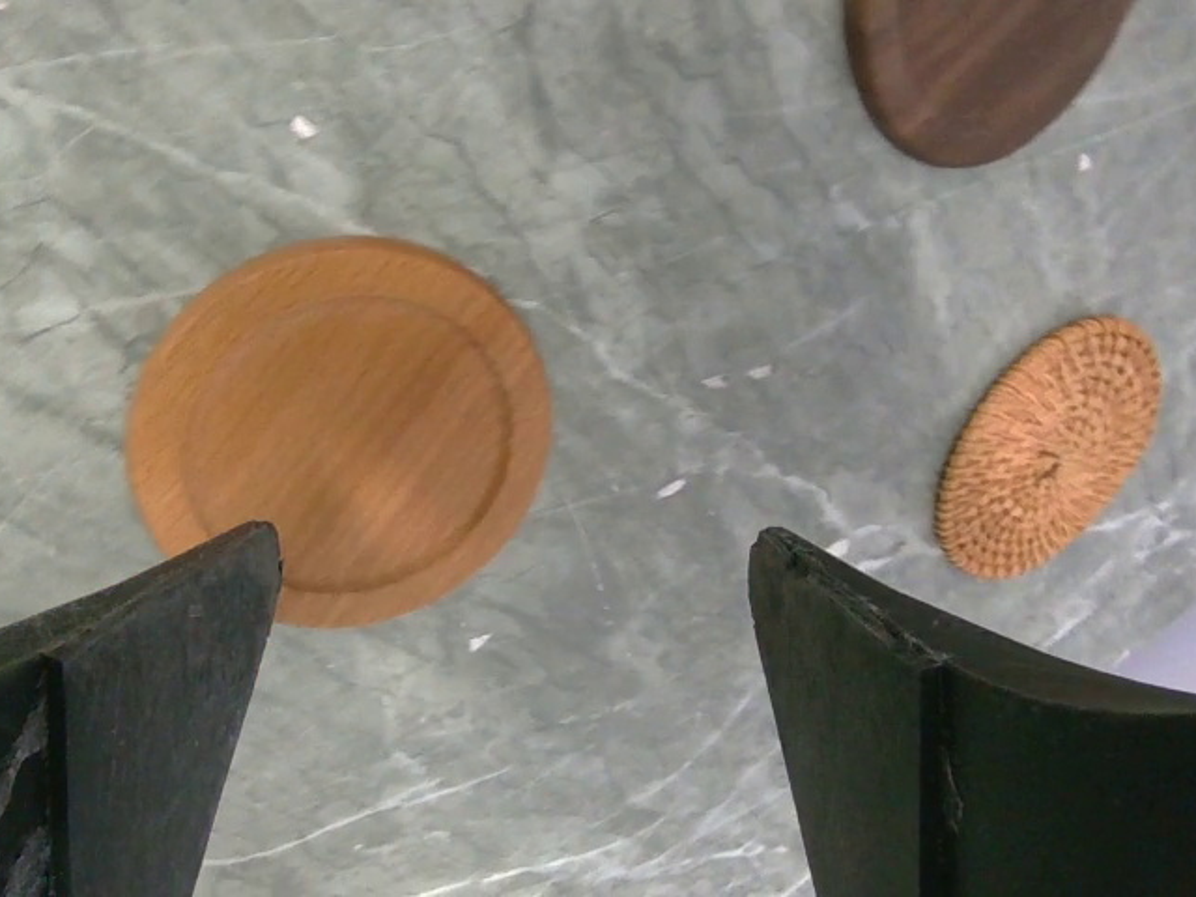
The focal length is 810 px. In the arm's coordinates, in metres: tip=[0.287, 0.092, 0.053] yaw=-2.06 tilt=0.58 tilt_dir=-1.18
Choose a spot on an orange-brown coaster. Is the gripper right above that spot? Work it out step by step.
Orange-brown coaster: pixel (339, 419)
Where the gripper would land: (445, 451)
Gap right in the image ≈ -0.023 m
Gap up in the image ≈ 0.011 m
Image right, in the arm's axes = (cos(yaw), sin(yaw)) = (cos(-2.06), sin(-2.06)) = (-0.470, -0.883)
Image up, in the arm's axes = (-sin(yaw), cos(yaw)) = (0.883, -0.470)
Move = gap right × image right + gap up × image up = -0.023 × (-0.470, -0.883) + 0.011 × (0.883, -0.470) = (0.021, 0.015) m
Goal = tip + move = (0.287, 0.092) + (0.021, 0.015) = (0.308, 0.107) m
Length of the move = √(0.021² + 0.015²) = 0.026 m
Lined up (within 0.02 m)? 0.026 ≥ 0.02, so no
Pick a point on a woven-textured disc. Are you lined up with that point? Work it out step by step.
Woven-textured disc: pixel (1060, 428)
Where the gripper would land: (445, 451)
Gap right in the image ≈ 0.212 m
Gap up in the image ≈ -0.031 m (measured parallel to the ground, though from here the point appears above the landing spot)
Image right, in the arm's axes = (cos(yaw), sin(yaw)) = (cos(-2.06), sin(-2.06)) = (-0.470, -0.883)
Image up, in the arm's axes = (-sin(yaw), cos(yaw)) = (0.883, -0.470)
Move = gap right × image right + gap up × image up = 0.212 × (-0.470, -0.883) + (-0.031) × (0.883, -0.470) = (-0.127, -0.173) m
Goal = tip + move = (0.287, 0.092) + (-0.127, -0.173) = (0.160, -0.081) m
Length of the move = √((-0.127)² + (-0.173)²) = 0.215 m
Lined up (within 0.02 m)? 0.215 ≥ 0.02, so no
